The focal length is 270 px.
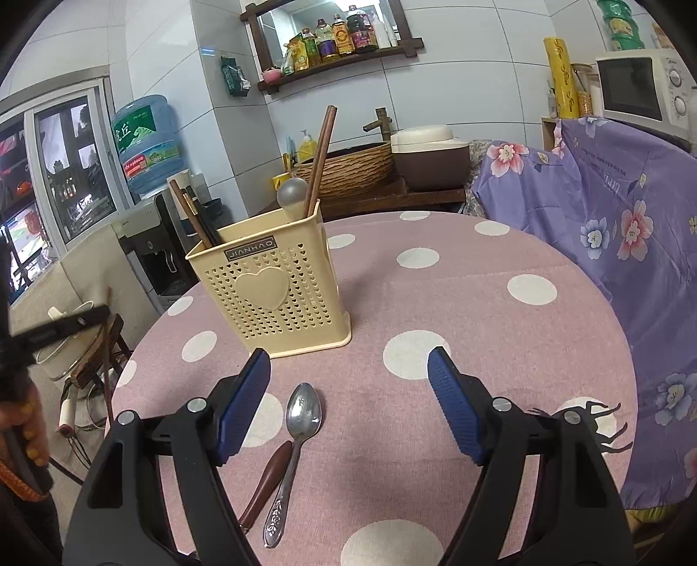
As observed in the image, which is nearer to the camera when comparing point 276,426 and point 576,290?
point 276,426

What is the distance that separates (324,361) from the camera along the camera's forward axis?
11.44 inches

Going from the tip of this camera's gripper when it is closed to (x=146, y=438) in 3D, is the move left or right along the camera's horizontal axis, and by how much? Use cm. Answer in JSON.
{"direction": "left", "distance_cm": 6.6}

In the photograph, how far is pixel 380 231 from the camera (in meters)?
0.556

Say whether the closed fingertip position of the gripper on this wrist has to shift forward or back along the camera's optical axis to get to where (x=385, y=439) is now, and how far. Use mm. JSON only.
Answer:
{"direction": "forward", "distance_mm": 66}

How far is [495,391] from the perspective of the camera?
20.1 centimetres

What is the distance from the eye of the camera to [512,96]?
0.800 m

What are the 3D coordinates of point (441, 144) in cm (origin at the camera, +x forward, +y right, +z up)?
(62.4, 24.9, 36.7)

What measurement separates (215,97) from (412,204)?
2.795 feet

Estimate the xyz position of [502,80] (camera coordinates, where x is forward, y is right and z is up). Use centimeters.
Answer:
(77.1, 66.3, 87.2)

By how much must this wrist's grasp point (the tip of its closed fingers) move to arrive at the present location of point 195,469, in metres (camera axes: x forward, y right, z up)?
(-0.083, -0.039, -0.011)

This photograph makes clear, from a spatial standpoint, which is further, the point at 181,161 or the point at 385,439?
the point at 181,161

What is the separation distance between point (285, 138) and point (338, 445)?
1323 mm

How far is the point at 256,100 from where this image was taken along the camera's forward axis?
100.2 cm

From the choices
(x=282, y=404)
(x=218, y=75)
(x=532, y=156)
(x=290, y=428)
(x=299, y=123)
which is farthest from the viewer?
(x=299, y=123)

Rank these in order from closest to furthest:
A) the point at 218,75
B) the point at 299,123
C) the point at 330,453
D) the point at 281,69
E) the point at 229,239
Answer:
1. the point at 330,453
2. the point at 229,239
3. the point at 218,75
4. the point at 281,69
5. the point at 299,123

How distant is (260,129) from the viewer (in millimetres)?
1053

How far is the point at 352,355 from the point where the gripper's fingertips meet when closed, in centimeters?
16.5

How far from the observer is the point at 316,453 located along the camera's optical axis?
19.5 centimetres

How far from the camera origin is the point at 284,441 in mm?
211

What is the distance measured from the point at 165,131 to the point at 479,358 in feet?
3.851

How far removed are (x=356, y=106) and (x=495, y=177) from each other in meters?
0.726

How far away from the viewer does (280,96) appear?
3.432 feet

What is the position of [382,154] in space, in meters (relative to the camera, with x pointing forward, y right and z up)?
(0.803, 0.108, 0.414)

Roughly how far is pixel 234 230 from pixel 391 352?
22.6cm

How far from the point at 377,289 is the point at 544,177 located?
62.9 cm

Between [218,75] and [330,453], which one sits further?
[218,75]
